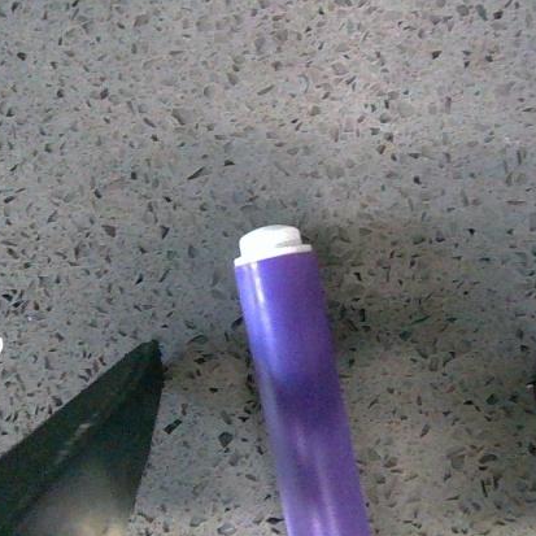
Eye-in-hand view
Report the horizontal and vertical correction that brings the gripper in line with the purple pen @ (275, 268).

Left by 1 cm, then up by 2 cm.

